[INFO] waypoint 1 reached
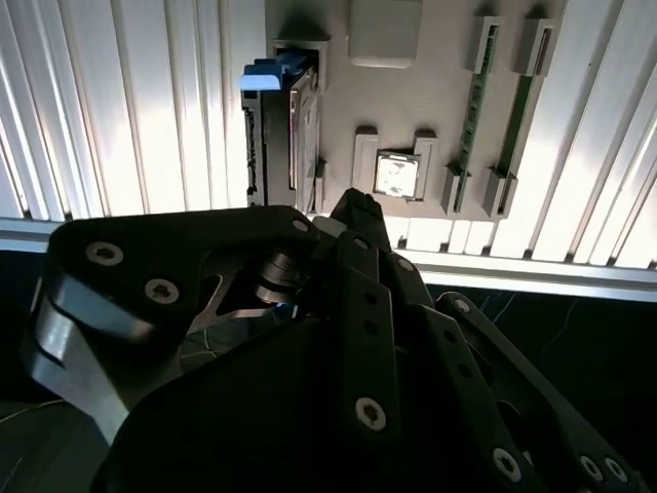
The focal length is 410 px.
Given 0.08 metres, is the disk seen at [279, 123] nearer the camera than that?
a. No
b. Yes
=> a.
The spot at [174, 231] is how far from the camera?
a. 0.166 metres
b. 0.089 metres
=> b.
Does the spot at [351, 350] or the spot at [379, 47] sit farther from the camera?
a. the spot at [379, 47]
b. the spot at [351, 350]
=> a.
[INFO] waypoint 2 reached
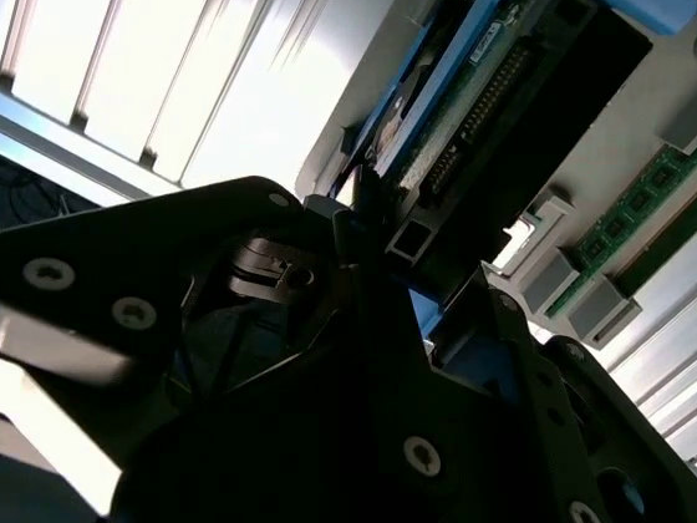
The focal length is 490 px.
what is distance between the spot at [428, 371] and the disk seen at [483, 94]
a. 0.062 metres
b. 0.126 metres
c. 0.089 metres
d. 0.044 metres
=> a.
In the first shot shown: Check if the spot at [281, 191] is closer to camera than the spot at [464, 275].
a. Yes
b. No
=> a.
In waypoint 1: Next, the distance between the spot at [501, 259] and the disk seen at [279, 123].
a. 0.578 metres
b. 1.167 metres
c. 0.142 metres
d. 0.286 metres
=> d.
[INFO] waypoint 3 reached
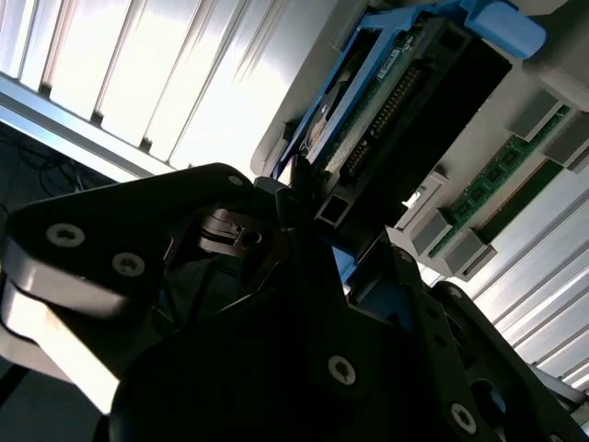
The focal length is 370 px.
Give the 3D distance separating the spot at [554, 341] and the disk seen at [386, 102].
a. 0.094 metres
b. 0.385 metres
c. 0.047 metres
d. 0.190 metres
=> b.
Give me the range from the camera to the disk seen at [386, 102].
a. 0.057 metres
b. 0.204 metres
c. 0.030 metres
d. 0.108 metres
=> d.
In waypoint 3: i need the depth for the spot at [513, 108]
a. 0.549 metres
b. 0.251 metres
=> b.
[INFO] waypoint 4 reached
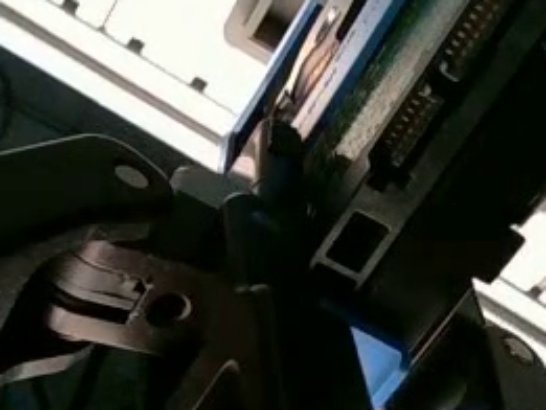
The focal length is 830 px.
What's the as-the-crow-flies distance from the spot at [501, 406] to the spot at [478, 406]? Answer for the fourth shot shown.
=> 0.006 metres.
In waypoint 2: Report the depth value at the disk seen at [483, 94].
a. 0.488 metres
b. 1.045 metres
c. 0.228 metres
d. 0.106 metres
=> d.
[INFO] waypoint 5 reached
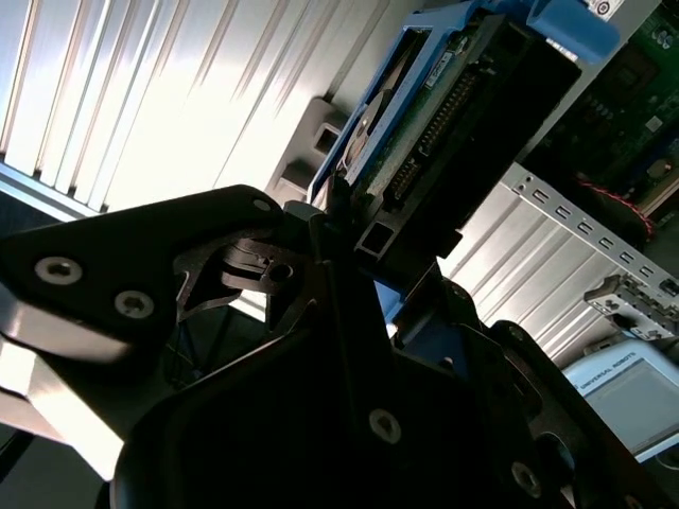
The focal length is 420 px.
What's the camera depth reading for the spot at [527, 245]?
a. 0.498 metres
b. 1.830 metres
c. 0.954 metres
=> a.
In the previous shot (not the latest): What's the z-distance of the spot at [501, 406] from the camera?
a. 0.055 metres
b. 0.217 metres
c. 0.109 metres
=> c.
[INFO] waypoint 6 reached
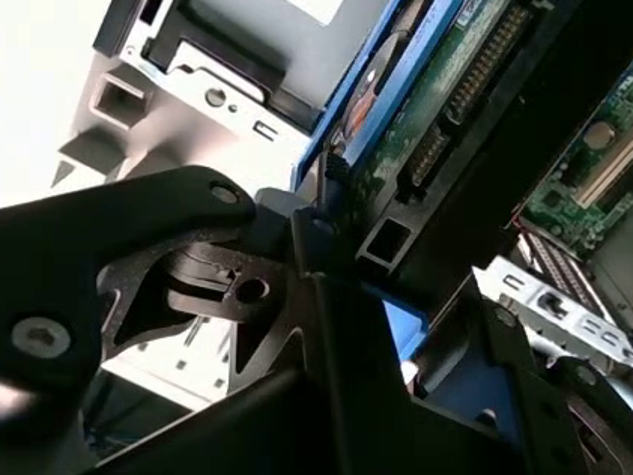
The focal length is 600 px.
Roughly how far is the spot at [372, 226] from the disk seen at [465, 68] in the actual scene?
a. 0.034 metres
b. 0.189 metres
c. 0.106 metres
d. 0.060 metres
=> a.
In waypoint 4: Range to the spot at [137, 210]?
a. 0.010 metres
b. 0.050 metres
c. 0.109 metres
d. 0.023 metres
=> c.
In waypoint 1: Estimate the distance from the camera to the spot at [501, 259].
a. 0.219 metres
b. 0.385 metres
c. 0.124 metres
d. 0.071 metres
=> b.
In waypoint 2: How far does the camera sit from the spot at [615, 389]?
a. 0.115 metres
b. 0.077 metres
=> a.
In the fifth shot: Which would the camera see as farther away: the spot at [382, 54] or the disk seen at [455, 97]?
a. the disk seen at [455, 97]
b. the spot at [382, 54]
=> b.
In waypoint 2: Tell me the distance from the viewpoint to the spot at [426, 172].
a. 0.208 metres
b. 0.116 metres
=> b.
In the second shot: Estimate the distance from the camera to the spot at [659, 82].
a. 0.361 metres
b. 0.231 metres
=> b.
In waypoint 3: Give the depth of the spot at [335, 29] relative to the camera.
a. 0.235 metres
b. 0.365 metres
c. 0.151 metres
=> a.
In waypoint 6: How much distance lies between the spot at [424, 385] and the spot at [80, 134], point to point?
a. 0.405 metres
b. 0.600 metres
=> a.
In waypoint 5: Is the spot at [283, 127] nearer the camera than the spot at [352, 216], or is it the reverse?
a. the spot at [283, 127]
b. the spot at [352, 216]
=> b.
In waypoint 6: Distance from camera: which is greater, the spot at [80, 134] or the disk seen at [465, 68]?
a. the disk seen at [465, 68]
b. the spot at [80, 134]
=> b.
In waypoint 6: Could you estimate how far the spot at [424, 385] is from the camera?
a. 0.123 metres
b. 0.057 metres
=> a.
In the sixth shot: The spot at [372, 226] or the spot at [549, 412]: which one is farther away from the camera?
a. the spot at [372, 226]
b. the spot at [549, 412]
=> a.
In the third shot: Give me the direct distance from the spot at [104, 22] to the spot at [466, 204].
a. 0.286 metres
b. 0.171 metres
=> a.
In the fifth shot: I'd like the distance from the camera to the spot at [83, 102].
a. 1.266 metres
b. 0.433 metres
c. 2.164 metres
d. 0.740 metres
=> b.
